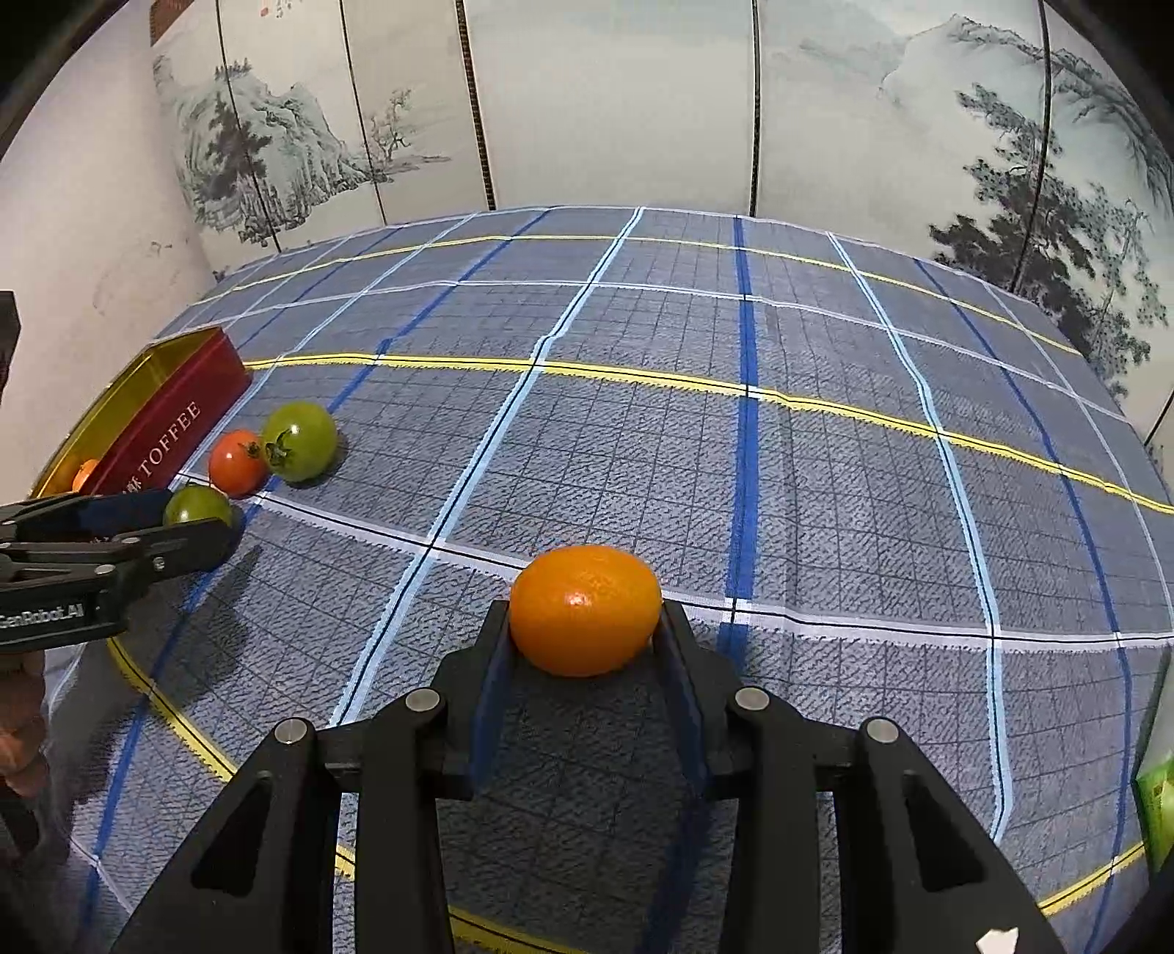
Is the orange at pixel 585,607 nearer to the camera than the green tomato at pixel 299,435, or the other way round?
orange
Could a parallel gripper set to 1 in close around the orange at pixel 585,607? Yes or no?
No
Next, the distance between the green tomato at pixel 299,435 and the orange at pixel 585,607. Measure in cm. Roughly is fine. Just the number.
14
